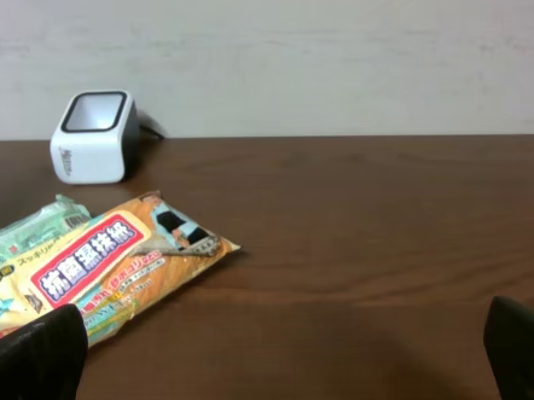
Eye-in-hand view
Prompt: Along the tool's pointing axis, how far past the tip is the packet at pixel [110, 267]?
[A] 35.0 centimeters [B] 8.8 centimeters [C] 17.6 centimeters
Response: C

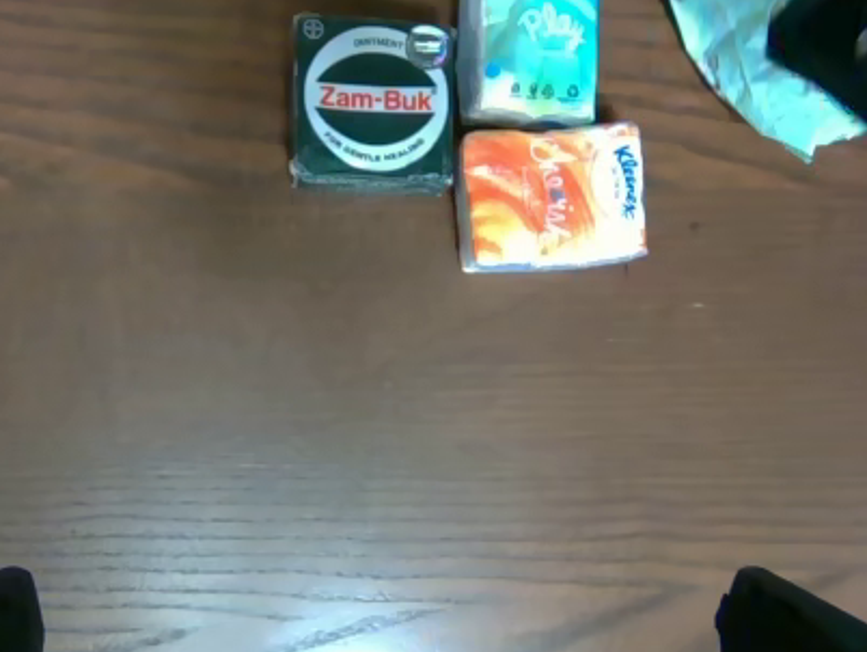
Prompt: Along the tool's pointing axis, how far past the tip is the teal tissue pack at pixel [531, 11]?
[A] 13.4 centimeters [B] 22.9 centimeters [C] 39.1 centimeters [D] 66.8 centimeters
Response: B

